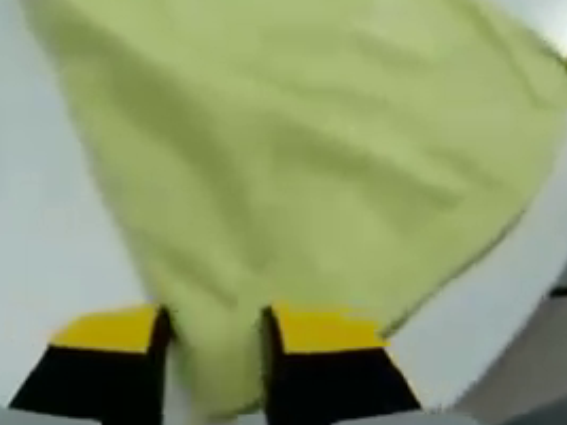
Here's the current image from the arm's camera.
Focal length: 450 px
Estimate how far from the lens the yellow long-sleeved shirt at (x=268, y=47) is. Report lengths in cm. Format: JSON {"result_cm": 20.3}
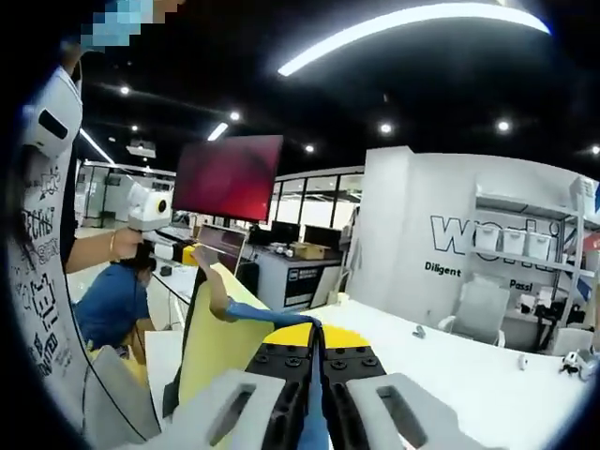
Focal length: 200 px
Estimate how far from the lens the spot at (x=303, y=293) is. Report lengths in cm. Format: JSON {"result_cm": 266.6}
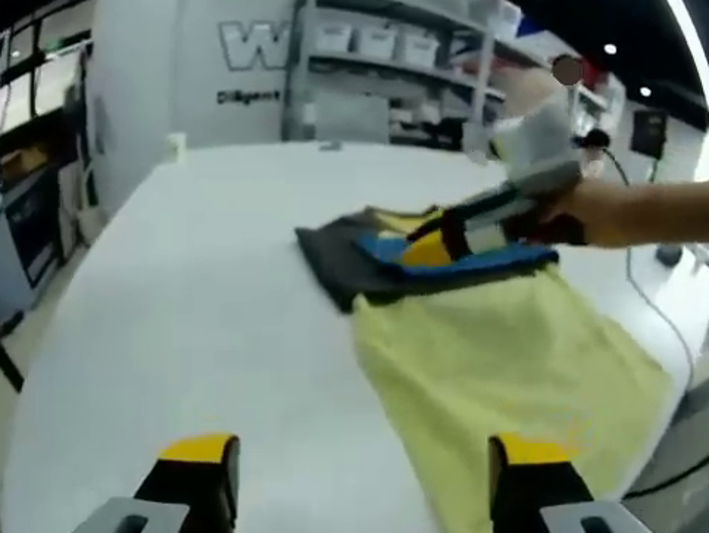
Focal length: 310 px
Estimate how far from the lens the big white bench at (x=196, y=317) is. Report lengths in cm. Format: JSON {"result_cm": 26.2}
